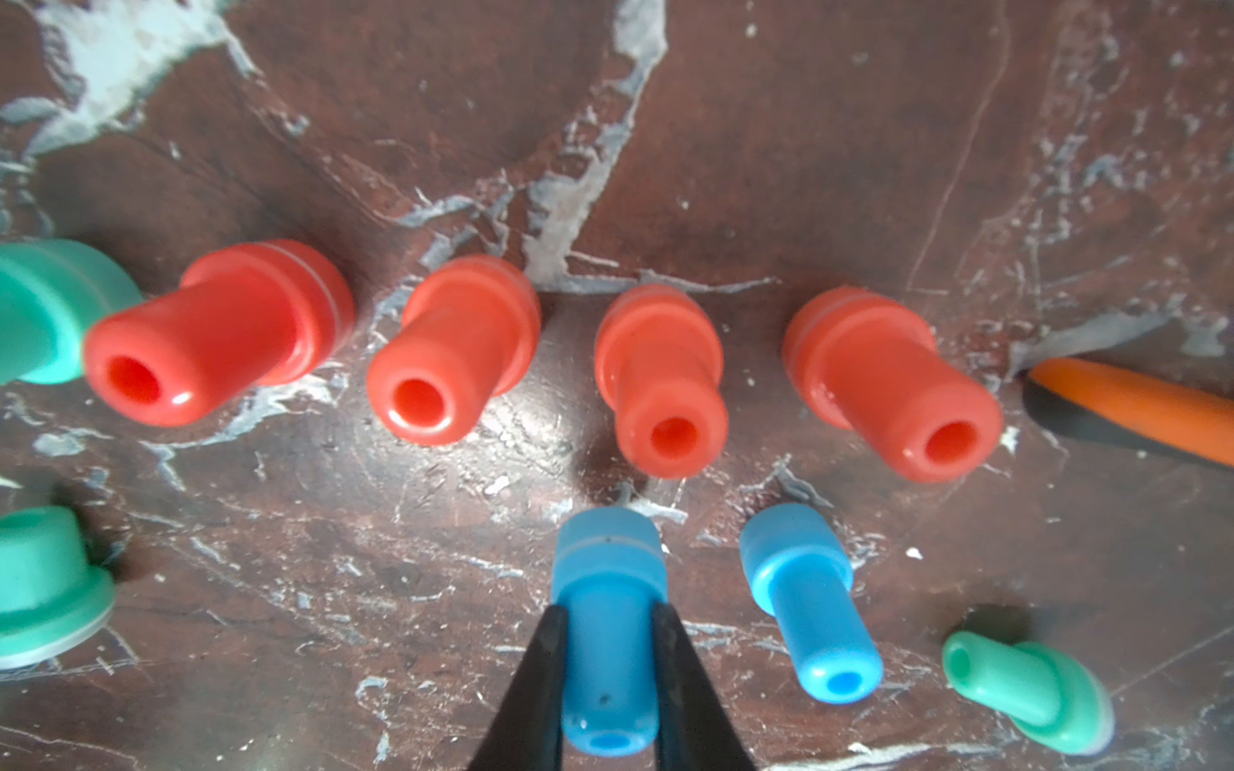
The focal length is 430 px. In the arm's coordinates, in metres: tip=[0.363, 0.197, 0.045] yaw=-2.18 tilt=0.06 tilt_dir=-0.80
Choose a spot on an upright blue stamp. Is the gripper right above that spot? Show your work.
Upright blue stamp: at (609, 567)
Going straight down, the gripper lands at: (609, 625)
Gap right in the picture: about 0.000 m
Gap up in the picture: about 0.014 m
Picture right, in the arm's axes = (cos(yaw), sin(yaw)) = (cos(-2.18), sin(-2.18)) = (-0.572, -0.820)
Picture up, in the arm's axes = (-sin(yaw), cos(yaw)) = (0.820, -0.572)
Move = gap right * picture right + gap up * picture up = 0.000 * (-0.572, -0.820) + 0.014 * (0.820, -0.572) = (0.011, -0.008) m
Target = tip + move = (0.363, 0.197) + (0.011, -0.008) = (0.374, 0.189) m
Distance to move = sqrt(0.011^2 + (-0.008)^2) = 0.014 m
Lined up (within 0.02 m)? 0.014 < 0.02, so yes
